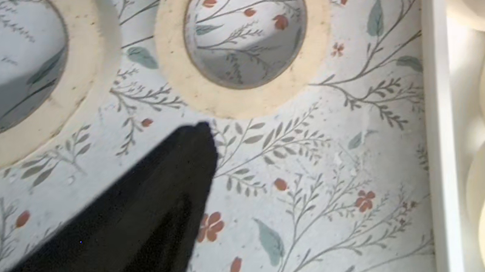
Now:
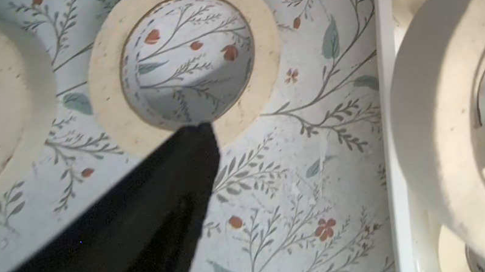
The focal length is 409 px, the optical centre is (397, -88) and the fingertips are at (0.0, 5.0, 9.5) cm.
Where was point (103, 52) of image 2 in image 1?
[169, 8]
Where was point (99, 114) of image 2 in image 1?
[163, 67]
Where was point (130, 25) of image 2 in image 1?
out of view
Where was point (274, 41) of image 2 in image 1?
[325, 13]
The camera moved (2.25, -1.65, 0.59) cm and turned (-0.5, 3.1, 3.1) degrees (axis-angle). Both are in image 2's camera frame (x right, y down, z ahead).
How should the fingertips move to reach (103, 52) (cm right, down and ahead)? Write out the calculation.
Same point in image 1: (169, 8)
Lens distortion: small
With the camera's turn undone = (169, 8) rotated by (0.5, -3.1, -3.1) degrees = (145, 20)
Shift in x = 145 - 103 = 42 px
Pixels from centre = 145 - 397 = -252 px
Depth = (focal length * move right - pixels from centre * move ahead) / shift = (409 * 2.25 - (-252) * 0.59) / 42 = (920.25 - (-148.68)) / 42 = 1068.93 / 42 = 25.5 cm
Right of the camera ≈ -18.4 cm
Down from the camera ≈ 8.2 cm
From the fingertips = (right, down, depth) - fingertips = (-18.4, 8.2, 25.5) - (0.0, 5.0, 9.5) = (-18.4, 3.2, 16.0) cm
Between the fingers? no
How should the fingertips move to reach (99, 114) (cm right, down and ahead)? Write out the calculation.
Same point in image 1: (163, 67)
Lens distortion: small
With the camera's turn undone = (163, 67) rotated by (0.5, -3.1, -3.1) degrees = (143, 81)
Shift in x = 143 - 99 = 44 px
Pixels from centre = 143 - 397 = -254 px
Depth = (focal length * move right - pixels from centre * move ahead) / shift = (409 * 2.25 - (-254) * 0.59) / 44 = (920.25 - (-149.86)) / 44 = 1070.11 / 44 = 24.3 cm
Right of the camera ≈ -17.8 cm
Down from the camera ≈ 11.3 cm
From the fingertips = (right, down, depth) - fingertips = (-17.8, 11.3, 24.3) - (0.0, 5.0, 9.5) = (-17.8, 6.3, 14.8) cm
Between the fingers? no
